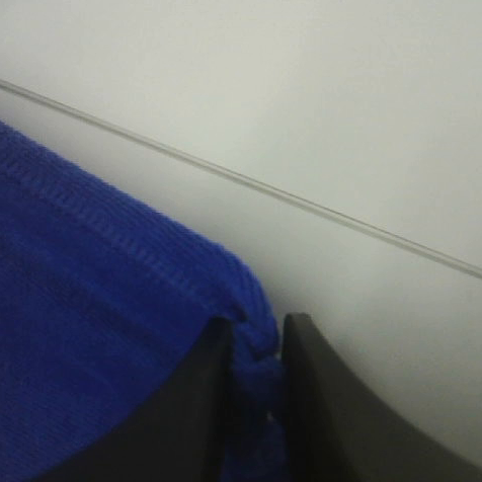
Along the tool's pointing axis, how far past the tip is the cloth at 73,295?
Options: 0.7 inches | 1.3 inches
1.3 inches
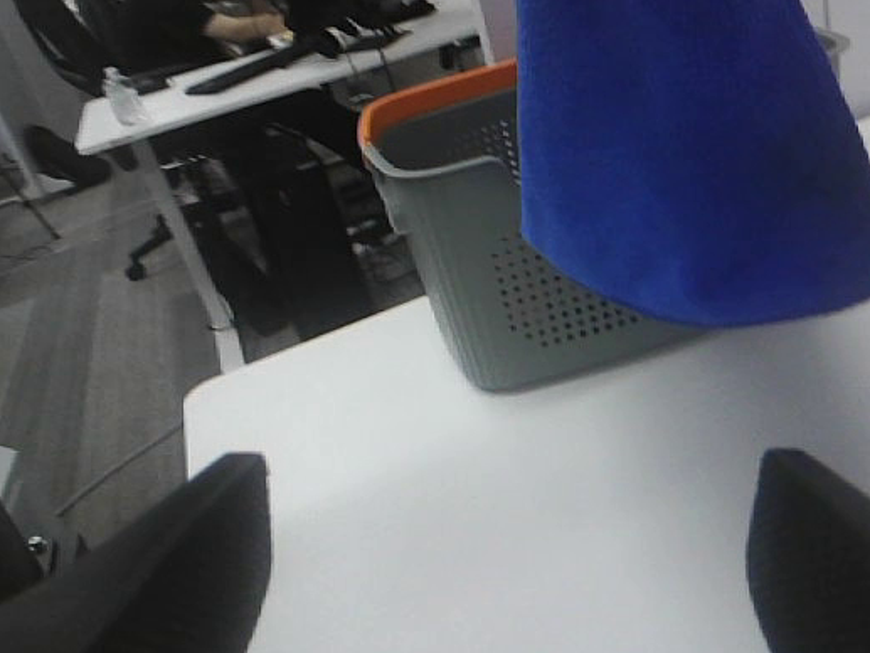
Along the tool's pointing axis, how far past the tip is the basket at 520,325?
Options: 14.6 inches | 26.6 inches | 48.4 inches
14.6 inches
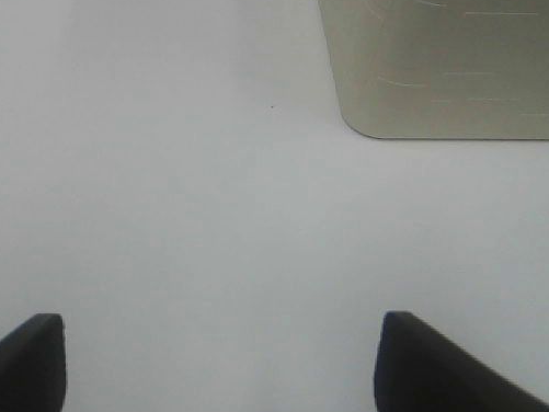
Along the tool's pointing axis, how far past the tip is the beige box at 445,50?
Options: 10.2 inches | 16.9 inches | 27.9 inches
10.2 inches
